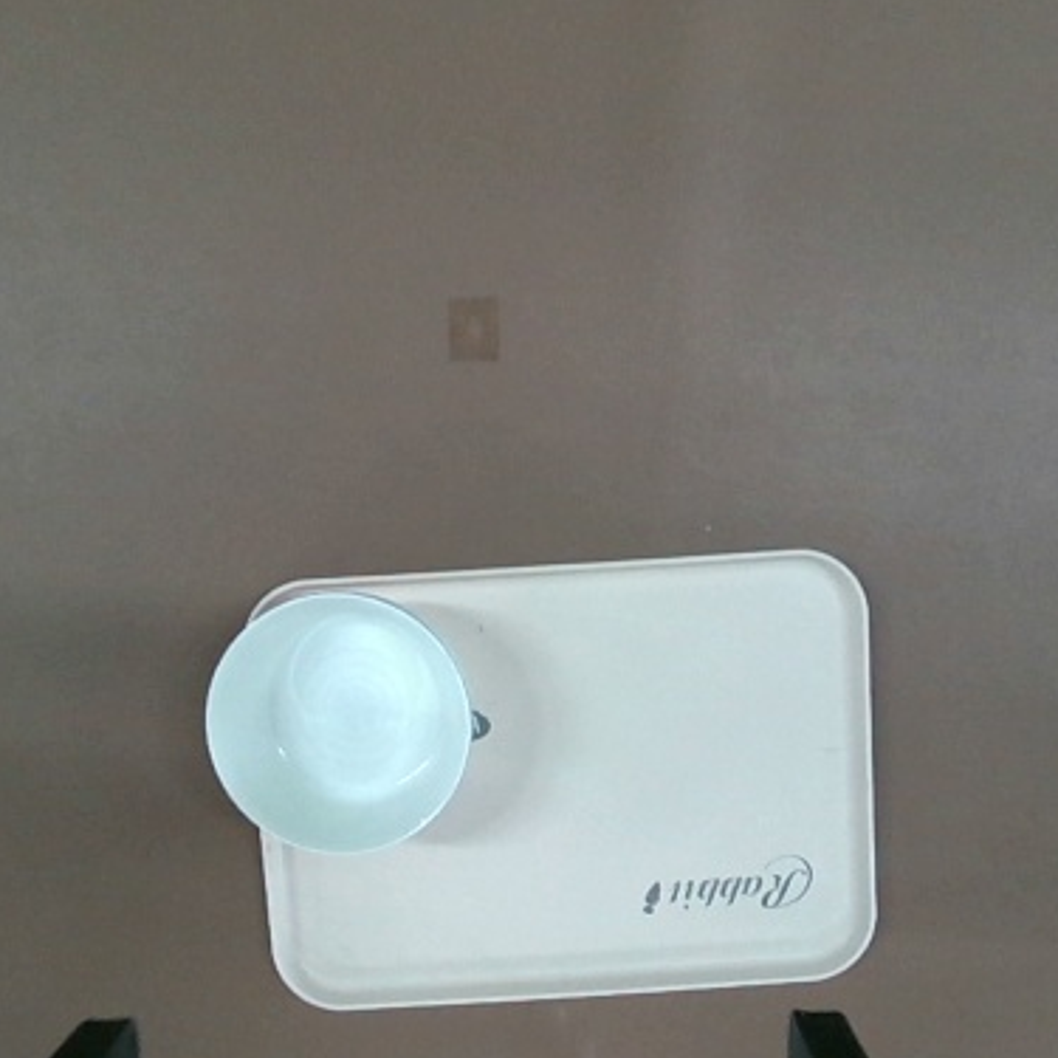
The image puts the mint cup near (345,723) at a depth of 530mm.
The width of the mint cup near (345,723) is 120mm.
